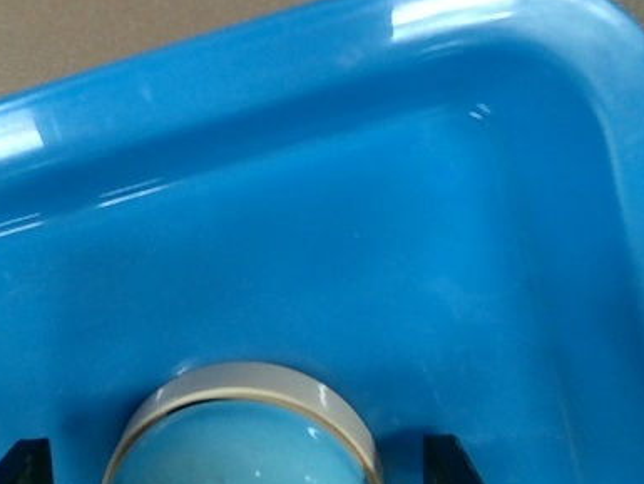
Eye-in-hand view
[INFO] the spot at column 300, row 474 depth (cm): 12.4
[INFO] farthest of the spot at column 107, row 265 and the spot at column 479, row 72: spot at column 107, row 265
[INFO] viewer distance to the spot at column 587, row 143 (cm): 11.5
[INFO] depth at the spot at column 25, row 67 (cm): 13.6
